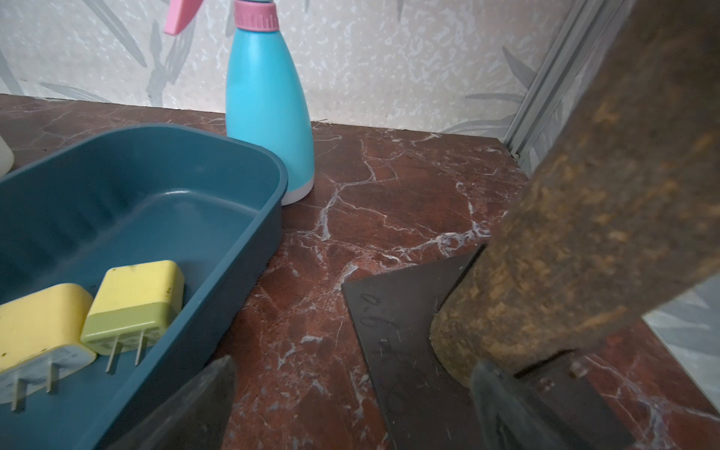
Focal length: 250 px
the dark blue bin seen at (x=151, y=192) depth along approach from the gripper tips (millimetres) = 165
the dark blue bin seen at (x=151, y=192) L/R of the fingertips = left
